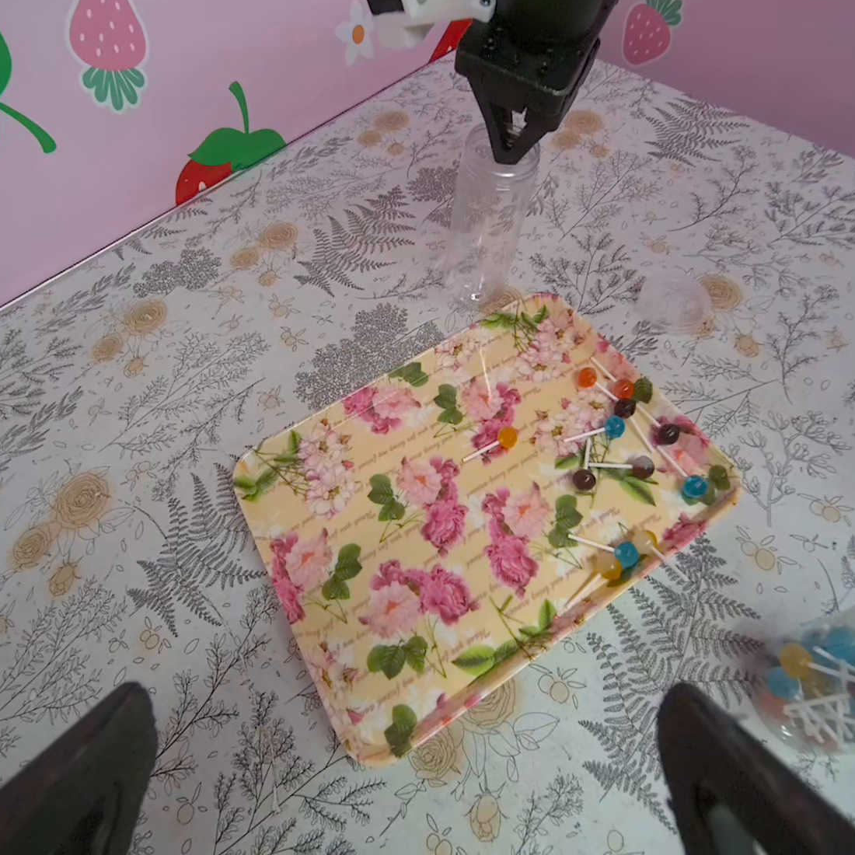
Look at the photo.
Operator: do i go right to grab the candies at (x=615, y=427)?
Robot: Yep.
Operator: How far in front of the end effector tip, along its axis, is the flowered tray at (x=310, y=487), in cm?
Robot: 24.4cm.
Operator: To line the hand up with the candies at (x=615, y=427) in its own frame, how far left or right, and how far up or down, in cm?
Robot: Right: 14.4cm, down: 9.0cm.
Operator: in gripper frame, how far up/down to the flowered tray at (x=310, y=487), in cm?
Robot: Down: 12.8cm.
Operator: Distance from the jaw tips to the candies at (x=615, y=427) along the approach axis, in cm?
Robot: 25.8cm.
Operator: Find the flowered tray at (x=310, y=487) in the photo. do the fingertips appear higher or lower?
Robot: Lower.
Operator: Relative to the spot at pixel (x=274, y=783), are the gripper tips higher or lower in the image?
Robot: Higher.
